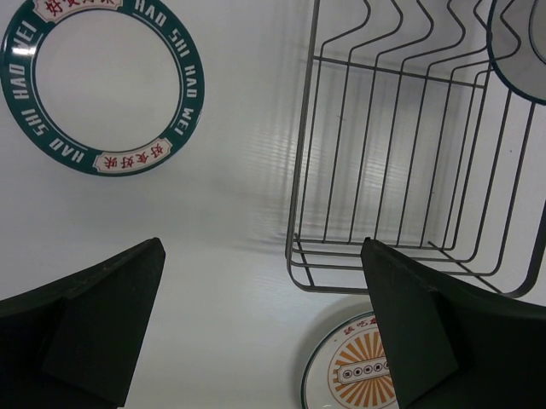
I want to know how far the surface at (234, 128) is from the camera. about 0.352 m
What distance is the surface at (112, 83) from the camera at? about 0.325 m
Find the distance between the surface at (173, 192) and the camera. about 0.354 m
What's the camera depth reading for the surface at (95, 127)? about 0.330 m
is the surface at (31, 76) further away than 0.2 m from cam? yes
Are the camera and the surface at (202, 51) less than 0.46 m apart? yes
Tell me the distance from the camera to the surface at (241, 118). about 0.352 m
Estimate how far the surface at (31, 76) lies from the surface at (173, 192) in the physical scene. about 0.167 m
